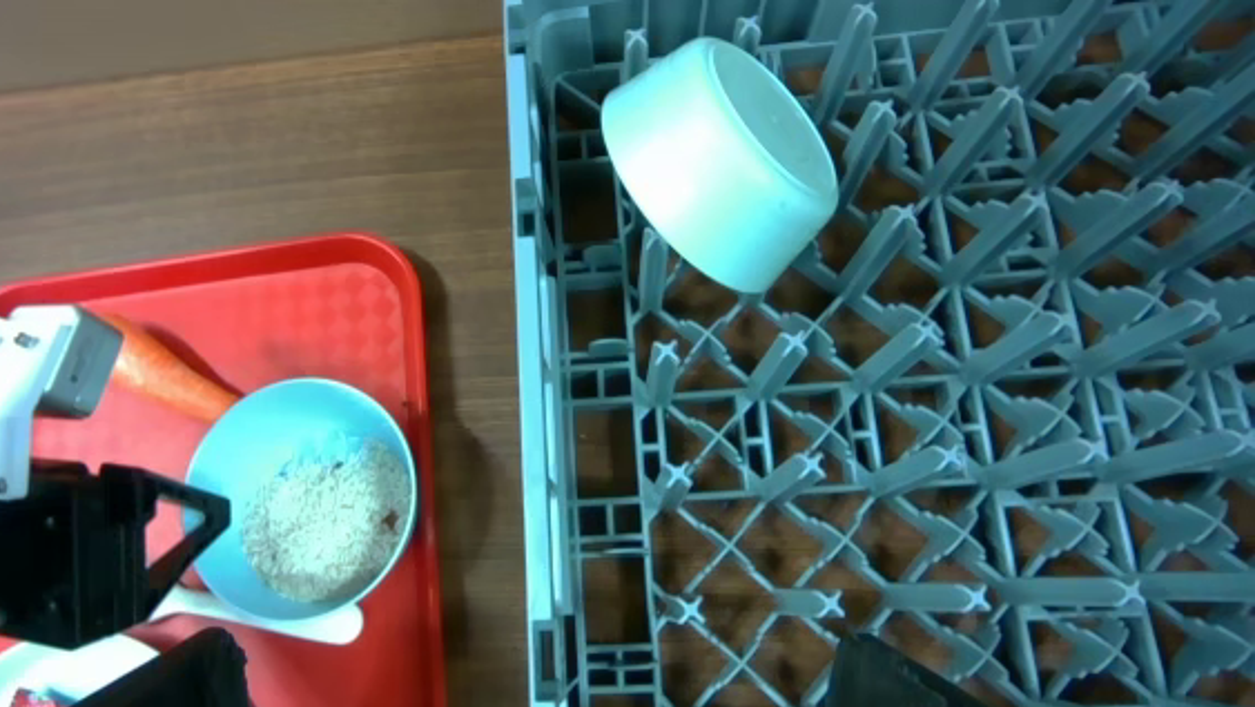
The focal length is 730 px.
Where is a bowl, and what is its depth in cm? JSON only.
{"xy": [290, 420], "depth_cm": 38.4}
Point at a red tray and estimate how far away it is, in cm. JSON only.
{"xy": [302, 308], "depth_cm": 42.8}
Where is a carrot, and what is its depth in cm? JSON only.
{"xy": [152, 371], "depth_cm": 39.8}
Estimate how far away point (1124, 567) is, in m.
0.33
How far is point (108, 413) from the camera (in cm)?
42.6
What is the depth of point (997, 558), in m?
0.34
